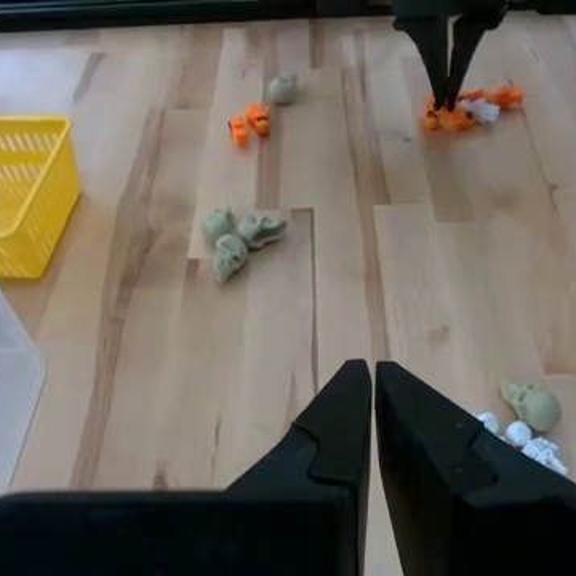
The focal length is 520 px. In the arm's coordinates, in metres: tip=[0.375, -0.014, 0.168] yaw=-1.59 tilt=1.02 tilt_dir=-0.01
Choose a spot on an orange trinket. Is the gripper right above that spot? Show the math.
Orange trinket: at (458, 114)
Going straight down, the gripper lands at: (358, 560)
Offset right in the picture ≈ 0.096 m
Offset up in the picture ≈ 0.329 m
Picture right, in the arm's axes = (cos(yaw), sin(yaw)) = (cos(-1.59), sin(-1.59)) = (-0.019, -1.000)
Picture up, in the arm's axes = (-sin(yaw), cos(yaw)) = (1.000, -0.019)
Move = offset right × picture right + offset up × picture up = 0.096 × (-0.019, -1.000) + 0.329 × (1.000, -0.019) = (0.327, -0.102) m
Target = tip + move = (0.375, -0.014) + (0.327, -0.102) = (0.702, -0.116) m
Length of the move = √(0.327² + (-0.102)²) = 0.343 m
Lined up (within 0.02 m)? 0.343 ≥ 0.02, so no
